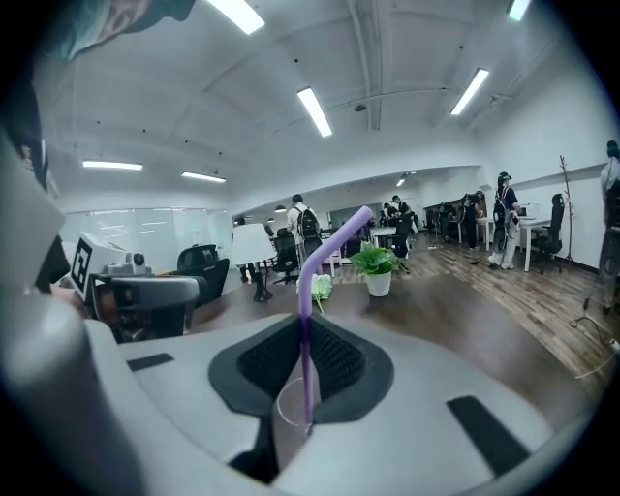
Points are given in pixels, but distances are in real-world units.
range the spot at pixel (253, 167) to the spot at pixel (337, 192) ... 3.02 m
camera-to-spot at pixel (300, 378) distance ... 0.25 m
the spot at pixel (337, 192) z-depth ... 4.88 m
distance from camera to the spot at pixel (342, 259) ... 3.83 m
